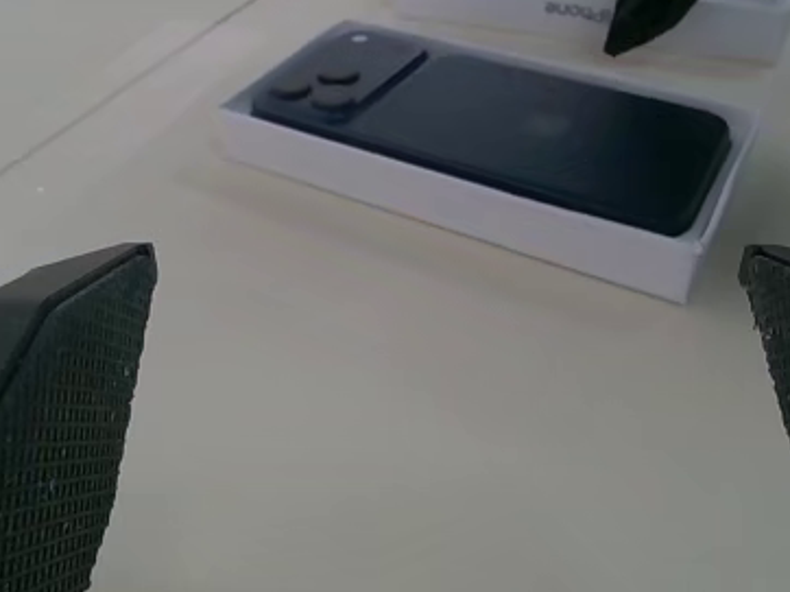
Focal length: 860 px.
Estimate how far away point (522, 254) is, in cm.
26.7
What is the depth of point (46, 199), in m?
0.303
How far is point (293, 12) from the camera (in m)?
0.426
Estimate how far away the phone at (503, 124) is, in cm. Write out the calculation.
Real span ≈ 16.0 cm
Endpoints: (284, 66), (714, 181)
Span in pixels = √((714 - 284)² + (181 - 66)²) = 445 px
Depth = focal length × real span / span in pixels = 860 × 16.0 / 445 = 30.9 cm
